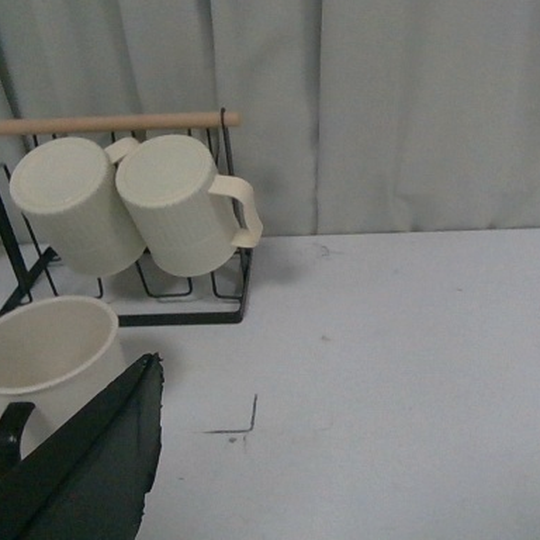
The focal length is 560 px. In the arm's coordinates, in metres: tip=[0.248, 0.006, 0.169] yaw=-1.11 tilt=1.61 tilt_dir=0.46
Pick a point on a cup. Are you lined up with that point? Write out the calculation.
Cup: at (45, 359)
Spot straight below the gripper: below the image
Gap right in the image ~ -0.221 m
Gap up in the image ~ 0.243 m
Image right, in the arm's axes = (cos(yaw), sin(yaw)) = (cos(-1.11), sin(-1.11)) = (0.445, -0.896)
Image up, in the arm's axes = (-sin(yaw), cos(yaw)) = (0.896, 0.445)
Move = gap right * image right + gap up * image up = -0.221 * (0.445, -0.896) + 0.243 * (0.896, 0.445) = (0.119, 0.306) m
New position = tip + move = (0.248, 0.006) + (0.119, 0.306) = (0.367, 0.312) m
Length of the move = sqrt(0.119**2 + 0.306**2) = 0.328 m
Lined up (within 0.02 m)? 0.328 >= 0.02, so no
